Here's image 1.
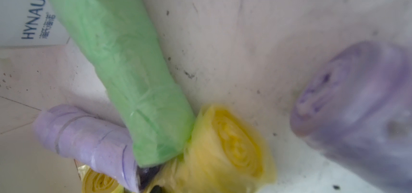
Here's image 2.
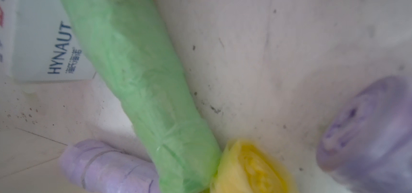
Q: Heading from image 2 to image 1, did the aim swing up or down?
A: Down.
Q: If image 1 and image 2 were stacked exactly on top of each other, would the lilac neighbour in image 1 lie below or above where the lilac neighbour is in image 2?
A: Above.
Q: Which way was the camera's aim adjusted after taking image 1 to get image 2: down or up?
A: Up.
